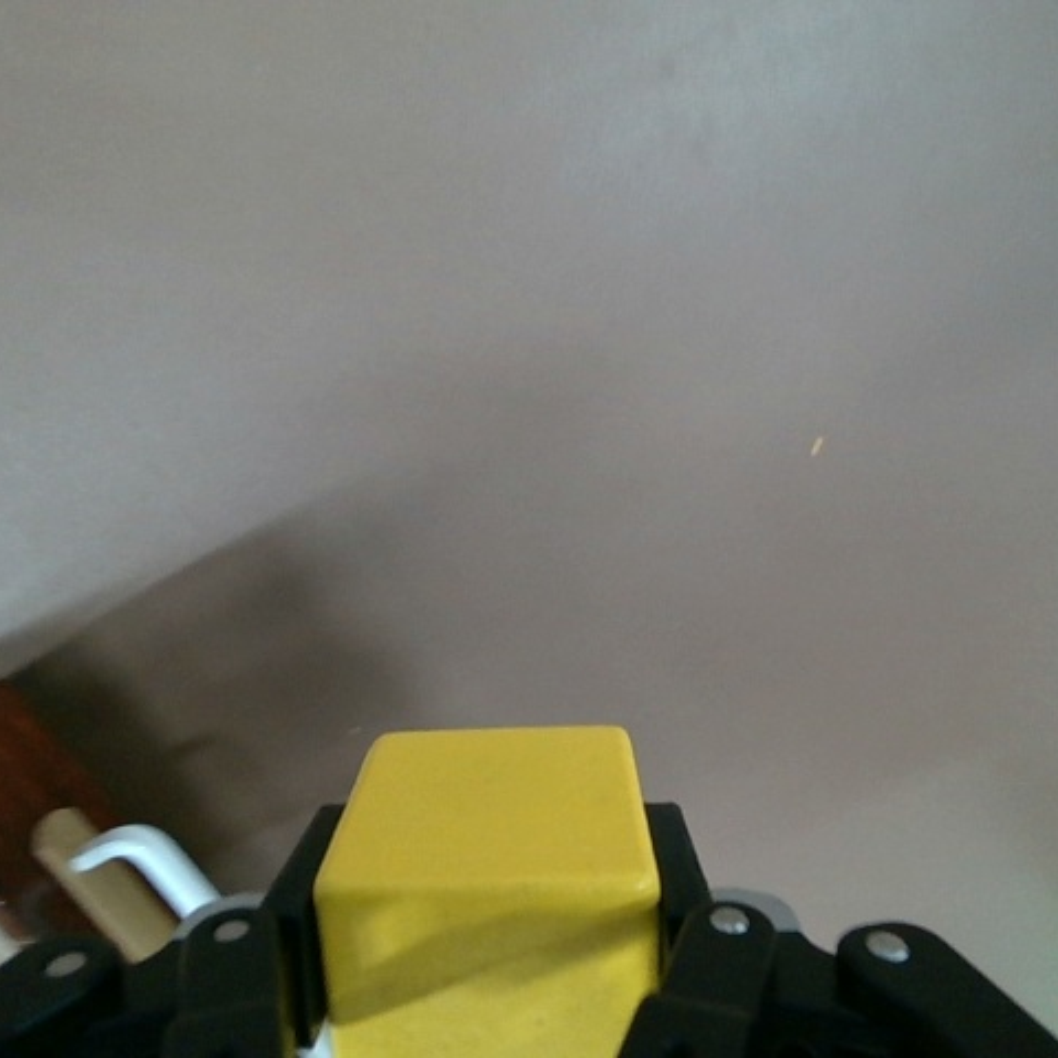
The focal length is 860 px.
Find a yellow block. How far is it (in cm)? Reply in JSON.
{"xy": [490, 880], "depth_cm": 11.8}
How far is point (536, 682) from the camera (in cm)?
50.0
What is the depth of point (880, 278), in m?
0.425
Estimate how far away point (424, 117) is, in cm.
40.6
